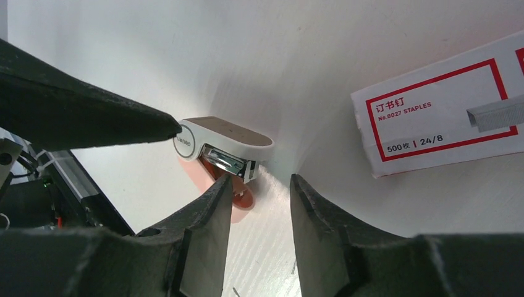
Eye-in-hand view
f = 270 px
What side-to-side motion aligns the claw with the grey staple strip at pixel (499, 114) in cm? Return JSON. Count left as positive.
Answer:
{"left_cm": -7.9}
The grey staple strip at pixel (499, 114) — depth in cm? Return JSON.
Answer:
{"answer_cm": 8.6}
